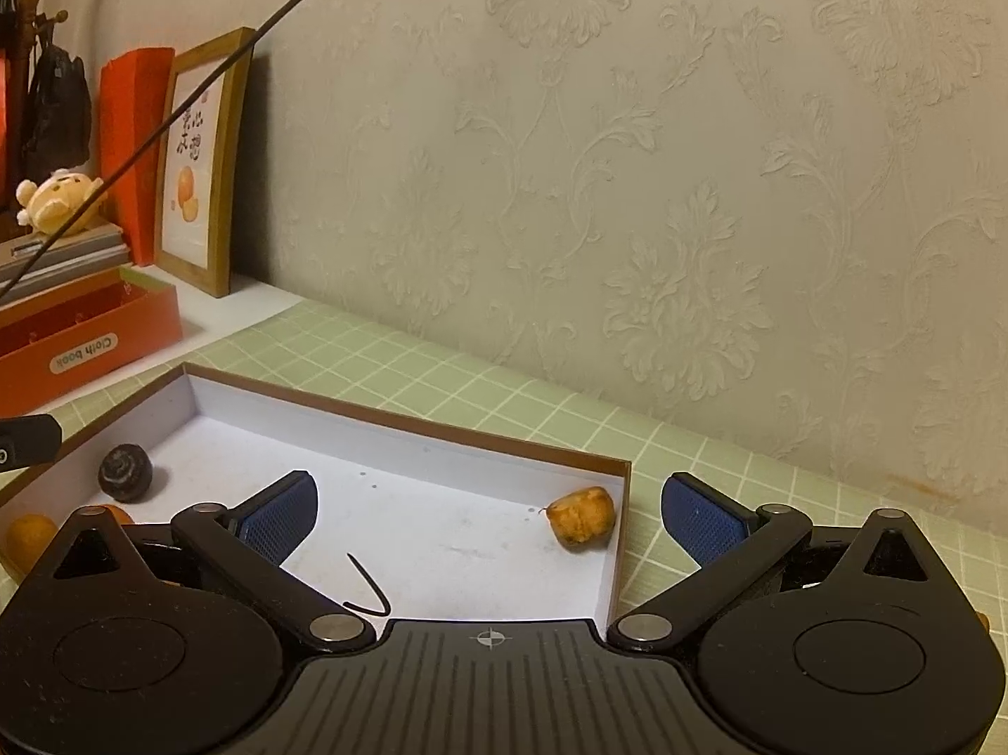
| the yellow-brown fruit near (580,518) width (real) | 0.036 m |
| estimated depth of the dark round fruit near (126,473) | 0.268 m |
